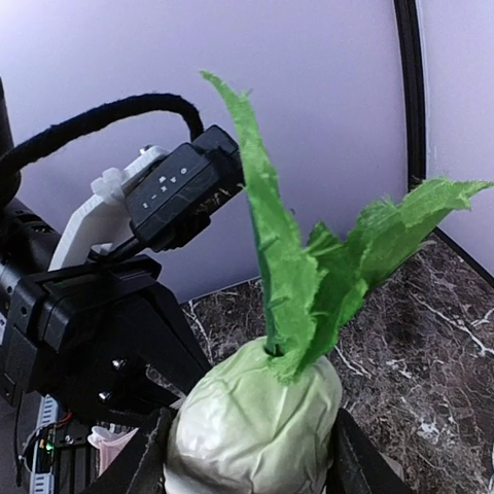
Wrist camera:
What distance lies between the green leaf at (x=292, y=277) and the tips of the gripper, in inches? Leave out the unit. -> 1.9
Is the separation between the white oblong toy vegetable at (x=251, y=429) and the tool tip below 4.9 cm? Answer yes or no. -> Yes
